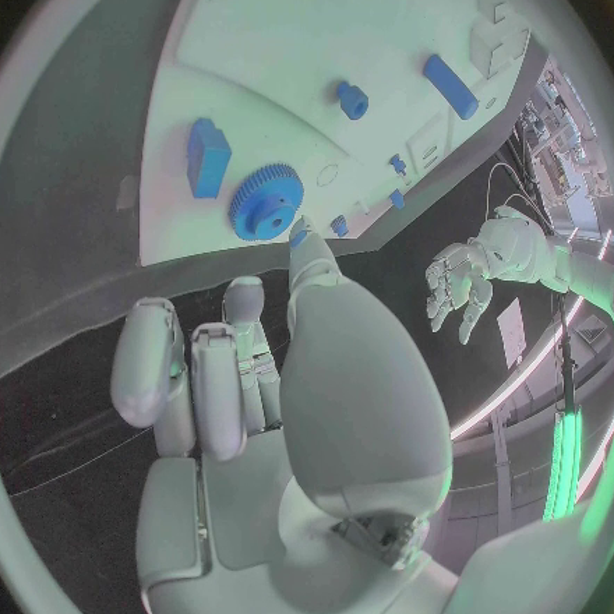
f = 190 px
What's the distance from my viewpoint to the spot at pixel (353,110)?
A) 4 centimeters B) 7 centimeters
B
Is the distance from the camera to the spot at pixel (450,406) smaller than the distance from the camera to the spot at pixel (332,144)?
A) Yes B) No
B
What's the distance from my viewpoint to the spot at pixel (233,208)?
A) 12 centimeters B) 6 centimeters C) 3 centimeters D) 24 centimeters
A
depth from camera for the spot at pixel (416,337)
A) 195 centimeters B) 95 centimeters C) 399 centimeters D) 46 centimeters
B
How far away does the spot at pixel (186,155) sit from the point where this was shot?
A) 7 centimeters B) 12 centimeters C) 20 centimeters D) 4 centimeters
A
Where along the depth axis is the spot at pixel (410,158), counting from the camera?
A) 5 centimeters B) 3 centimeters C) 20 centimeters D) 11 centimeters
C
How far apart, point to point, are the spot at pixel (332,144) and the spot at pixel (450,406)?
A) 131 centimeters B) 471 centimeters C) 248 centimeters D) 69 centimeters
A
